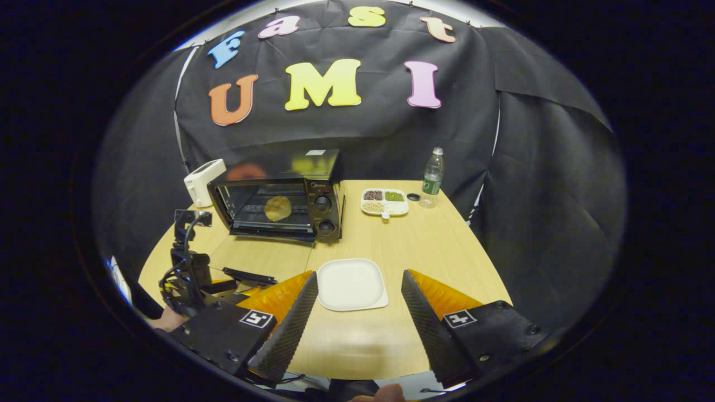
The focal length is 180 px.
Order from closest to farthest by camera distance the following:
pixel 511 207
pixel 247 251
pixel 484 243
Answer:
pixel 247 251
pixel 511 207
pixel 484 243

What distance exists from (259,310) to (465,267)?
1.429 ft

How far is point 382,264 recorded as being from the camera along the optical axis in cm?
39.2

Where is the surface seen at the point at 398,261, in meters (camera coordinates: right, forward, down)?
(0.095, 0.397, 0.152)

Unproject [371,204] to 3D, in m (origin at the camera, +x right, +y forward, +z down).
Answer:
(0.044, 0.576, -0.004)

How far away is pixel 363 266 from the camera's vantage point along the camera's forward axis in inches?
15.43

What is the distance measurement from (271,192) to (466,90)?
1.03m

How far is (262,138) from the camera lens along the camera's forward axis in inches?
27.89

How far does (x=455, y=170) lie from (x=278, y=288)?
36.84 inches

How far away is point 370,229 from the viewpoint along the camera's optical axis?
497 mm

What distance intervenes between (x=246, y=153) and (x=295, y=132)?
281 millimetres

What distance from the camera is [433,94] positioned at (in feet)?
2.02

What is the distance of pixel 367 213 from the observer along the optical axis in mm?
547

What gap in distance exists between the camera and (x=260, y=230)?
45.2cm

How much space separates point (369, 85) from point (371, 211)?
2.044ft

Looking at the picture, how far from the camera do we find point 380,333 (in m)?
0.25

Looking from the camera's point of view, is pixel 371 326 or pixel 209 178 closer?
pixel 371 326

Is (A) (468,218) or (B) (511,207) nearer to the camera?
(B) (511,207)

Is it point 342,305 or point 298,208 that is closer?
point 342,305

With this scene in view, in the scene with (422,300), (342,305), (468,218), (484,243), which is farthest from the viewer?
(468,218)

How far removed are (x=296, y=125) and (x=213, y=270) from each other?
0.72 meters

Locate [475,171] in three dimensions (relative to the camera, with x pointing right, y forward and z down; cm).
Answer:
(63.4, 80.7, -20.9)

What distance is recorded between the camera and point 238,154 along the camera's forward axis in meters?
0.72
